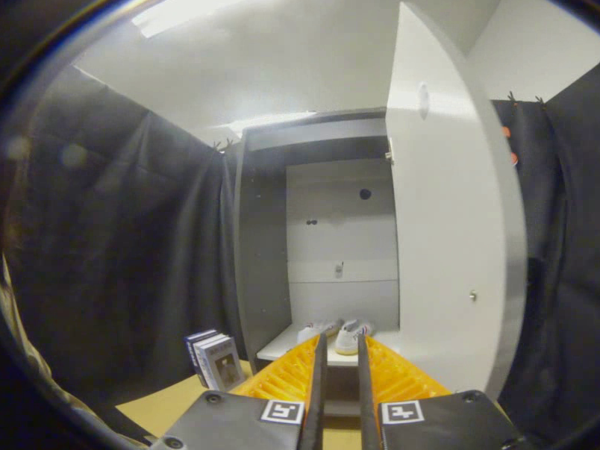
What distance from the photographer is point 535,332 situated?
479 mm

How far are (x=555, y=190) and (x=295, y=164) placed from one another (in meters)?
0.982

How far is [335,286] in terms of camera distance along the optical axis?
767 millimetres

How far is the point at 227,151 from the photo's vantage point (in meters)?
1.080

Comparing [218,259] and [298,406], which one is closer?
[298,406]

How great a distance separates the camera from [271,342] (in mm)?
626

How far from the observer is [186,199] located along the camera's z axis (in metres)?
0.852

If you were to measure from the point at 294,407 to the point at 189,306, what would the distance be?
876 mm

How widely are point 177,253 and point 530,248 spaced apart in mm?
1249

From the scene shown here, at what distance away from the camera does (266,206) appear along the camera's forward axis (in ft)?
2.408

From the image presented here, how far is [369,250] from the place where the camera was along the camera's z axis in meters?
0.750

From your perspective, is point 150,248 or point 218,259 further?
point 218,259

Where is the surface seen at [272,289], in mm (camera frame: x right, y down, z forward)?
(-89, 216, 706)

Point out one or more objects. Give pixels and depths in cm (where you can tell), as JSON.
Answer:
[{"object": "small knob", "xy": [472, 295]}, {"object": "low shelf", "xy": [273, 348], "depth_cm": 58.9}]

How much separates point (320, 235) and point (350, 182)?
0.227m

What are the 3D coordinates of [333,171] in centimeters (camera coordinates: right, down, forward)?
(11.1, -21.4, 82.1)

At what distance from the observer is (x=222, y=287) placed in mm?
938
